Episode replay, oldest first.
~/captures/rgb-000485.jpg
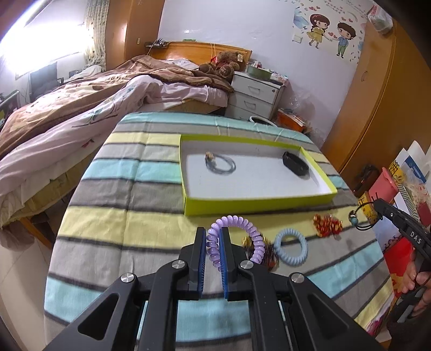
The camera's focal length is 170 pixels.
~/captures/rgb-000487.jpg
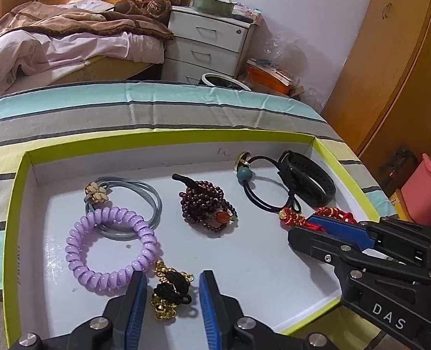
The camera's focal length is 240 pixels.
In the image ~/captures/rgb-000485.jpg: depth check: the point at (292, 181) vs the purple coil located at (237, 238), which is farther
Probably the point at (292, 181).
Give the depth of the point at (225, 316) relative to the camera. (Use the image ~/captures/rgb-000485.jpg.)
The depth is 12.8 centimetres.
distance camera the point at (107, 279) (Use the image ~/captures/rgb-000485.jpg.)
I'd estimate 12.5 centimetres.
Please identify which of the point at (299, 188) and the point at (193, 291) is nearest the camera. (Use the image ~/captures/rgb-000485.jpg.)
That would be the point at (193, 291).
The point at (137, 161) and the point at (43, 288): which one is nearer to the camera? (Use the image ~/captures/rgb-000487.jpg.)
The point at (43, 288) sits closer.
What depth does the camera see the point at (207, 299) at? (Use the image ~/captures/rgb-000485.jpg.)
14.0 centimetres from the camera.
